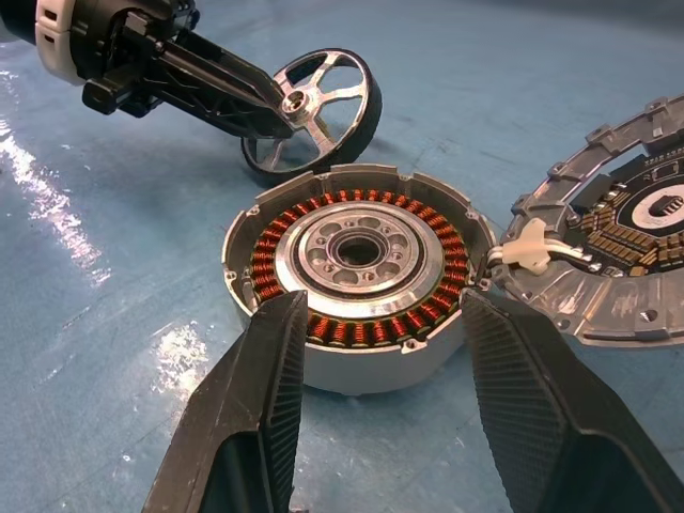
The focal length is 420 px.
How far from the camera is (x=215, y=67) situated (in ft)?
0.690

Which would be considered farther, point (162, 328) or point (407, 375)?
point (162, 328)

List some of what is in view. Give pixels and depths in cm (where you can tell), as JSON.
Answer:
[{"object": "short white wire", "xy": [563, 250]}, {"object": "grey housing", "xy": [357, 251], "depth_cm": 16.4}]

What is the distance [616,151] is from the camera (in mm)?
139

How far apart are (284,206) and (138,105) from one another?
107 millimetres

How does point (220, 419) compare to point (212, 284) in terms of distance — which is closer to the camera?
point (220, 419)

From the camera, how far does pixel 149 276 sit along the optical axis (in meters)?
0.195

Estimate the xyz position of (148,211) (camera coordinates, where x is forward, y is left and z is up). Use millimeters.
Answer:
(231, 105, 26)

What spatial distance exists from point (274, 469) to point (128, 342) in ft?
0.417

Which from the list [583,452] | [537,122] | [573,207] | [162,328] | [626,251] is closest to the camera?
[583,452]

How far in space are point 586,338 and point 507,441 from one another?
0.035 metres

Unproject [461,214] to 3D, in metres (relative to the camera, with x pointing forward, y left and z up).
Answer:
(0.169, -0.049, 0.017)

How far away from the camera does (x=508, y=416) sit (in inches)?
3.14

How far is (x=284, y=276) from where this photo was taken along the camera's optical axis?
5.87 inches

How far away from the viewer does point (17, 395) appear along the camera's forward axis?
0.153 metres

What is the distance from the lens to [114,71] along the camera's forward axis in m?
0.196

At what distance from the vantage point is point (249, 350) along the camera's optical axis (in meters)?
0.075

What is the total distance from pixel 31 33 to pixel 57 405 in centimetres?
17.5
